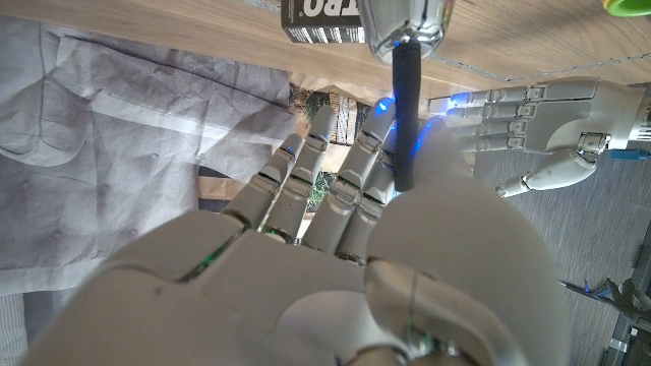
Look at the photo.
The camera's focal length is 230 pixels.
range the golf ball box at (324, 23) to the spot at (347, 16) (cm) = 2.4
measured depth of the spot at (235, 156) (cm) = 55.7
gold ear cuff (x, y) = not found
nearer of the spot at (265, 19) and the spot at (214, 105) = spot at (265, 19)
